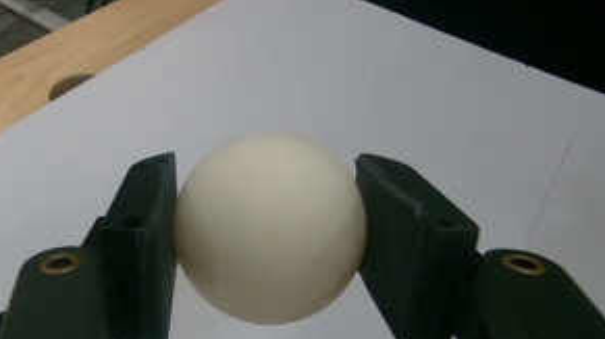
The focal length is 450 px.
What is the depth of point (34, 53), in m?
0.377
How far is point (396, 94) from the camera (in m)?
0.340
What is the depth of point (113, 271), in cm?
8.3
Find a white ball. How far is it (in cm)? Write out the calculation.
Position in the image: (269, 204)
Edges: (175, 228), (364, 228)
Size in pixels = 364 − 175 = 189 px
True size ≈ 4.3 cm
Distance = focal length × true size ÷ size in pixels = 450 × 4.3 ÷ 189 = 10.2 cm
